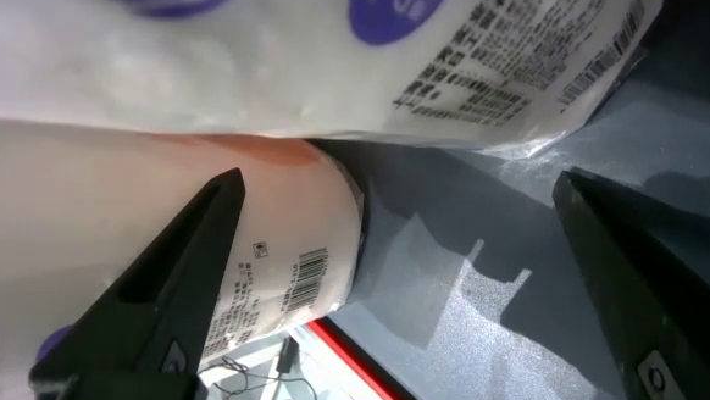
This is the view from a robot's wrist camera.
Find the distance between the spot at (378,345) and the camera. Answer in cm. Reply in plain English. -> The distance from the camera to the spot at (378,345) is 17.3 cm.
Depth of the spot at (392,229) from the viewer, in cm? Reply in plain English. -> The spot at (392,229) is at a depth of 16.0 cm.
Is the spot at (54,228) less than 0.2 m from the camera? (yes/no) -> Yes.
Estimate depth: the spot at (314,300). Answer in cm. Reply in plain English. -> From the lens, the spot at (314,300) is about 15.6 cm away.
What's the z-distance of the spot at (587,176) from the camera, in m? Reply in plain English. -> The spot at (587,176) lies at roughly 0.111 m from the camera.
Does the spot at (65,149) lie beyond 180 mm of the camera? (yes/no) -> No.
